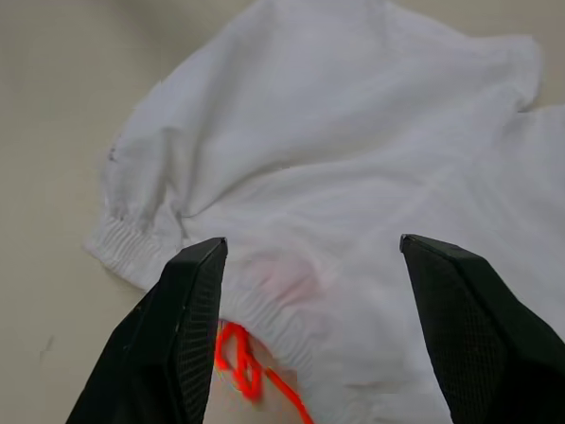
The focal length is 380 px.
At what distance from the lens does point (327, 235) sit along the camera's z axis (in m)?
0.235

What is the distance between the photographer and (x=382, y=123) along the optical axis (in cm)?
28.4

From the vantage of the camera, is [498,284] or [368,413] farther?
[368,413]

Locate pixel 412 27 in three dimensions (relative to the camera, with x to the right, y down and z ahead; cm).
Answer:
(11.8, -16.7, 33.9)

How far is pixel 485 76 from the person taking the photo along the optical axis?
32.5 cm

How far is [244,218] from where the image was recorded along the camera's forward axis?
23.0cm

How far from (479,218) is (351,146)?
0.329ft

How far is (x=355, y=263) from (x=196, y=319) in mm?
169

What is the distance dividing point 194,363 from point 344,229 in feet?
0.589

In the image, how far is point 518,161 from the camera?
0.937ft

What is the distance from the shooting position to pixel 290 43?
312 millimetres

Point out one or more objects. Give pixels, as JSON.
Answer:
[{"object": "neon orange-red drawstring", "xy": [249, 371]}]

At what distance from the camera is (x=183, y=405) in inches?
2.44

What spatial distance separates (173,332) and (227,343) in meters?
0.152

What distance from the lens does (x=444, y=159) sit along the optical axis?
0.276m

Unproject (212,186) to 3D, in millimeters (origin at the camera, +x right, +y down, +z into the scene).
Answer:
(-44, -16, 233)

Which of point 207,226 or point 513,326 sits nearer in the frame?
point 513,326

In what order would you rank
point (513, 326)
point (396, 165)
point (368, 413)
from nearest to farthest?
point (513, 326) < point (368, 413) < point (396, 165)
